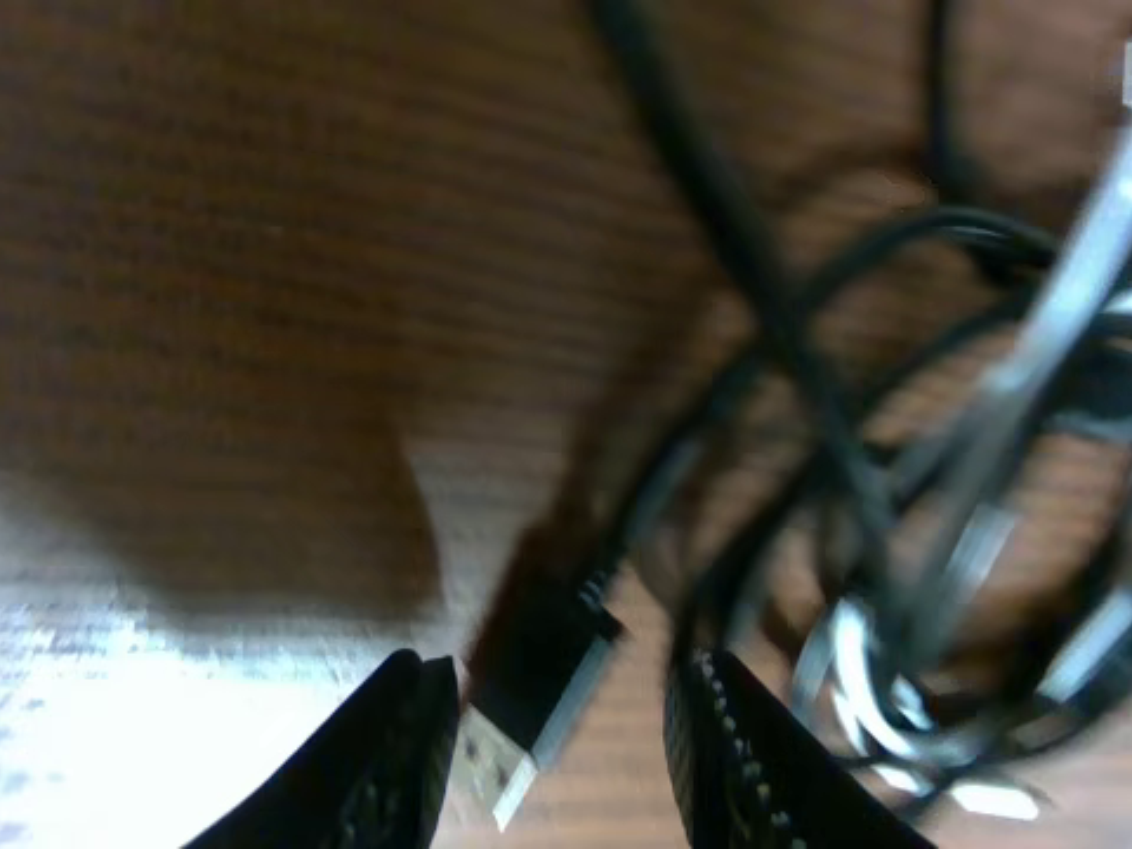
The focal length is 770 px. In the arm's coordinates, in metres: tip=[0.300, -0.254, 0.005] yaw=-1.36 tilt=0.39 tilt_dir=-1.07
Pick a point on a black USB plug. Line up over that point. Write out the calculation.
Black USB plug: at (553, 637)
Spot straight below the gripper: (529, 645)
Error right in the picture ≈ 0.004 m
Error up in the picture ≈ 0.000 m
Picture right, in the arm's axes = (cos(yaw), sin(yaw)) = (cos(-1.36), sin(-1.36)) = (0.209, -0.978)
Picture up, in the arm's axes = (-sin(yaw), cos(yaw)) = (0.978, 0.209)
Move = error right · picture right + error up · picture up = 0.004 · (0.209, -0.978) + 0.000 · (0.978, 0.209) = (0.001, -0.004) m
New position = tip + move = (0.300, -0.254) + (0.001, -0.004) = (0.301, -0.258) m
Length of the move = √(0.001² + (-0.004)²) = 0.004 m
Lined up before the move (within 0.02 m)? 0.004 < 0.02, so yes
